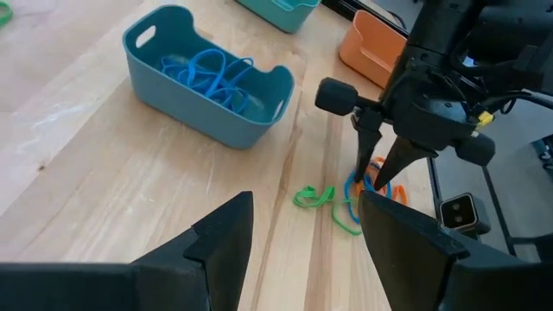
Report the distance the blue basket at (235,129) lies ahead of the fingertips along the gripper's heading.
Approximately 15.8 centimetres.
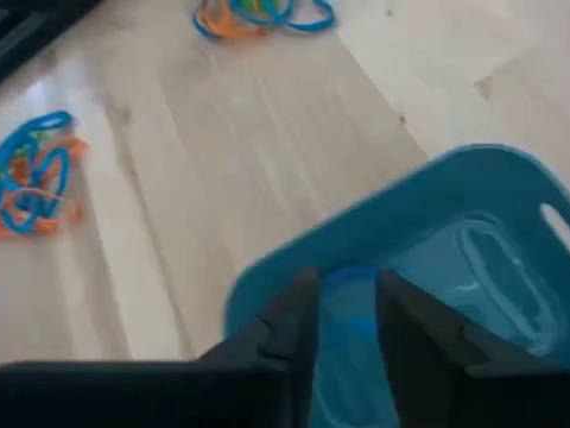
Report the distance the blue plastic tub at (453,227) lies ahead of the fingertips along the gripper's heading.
Approximately 9.6 centimetres.
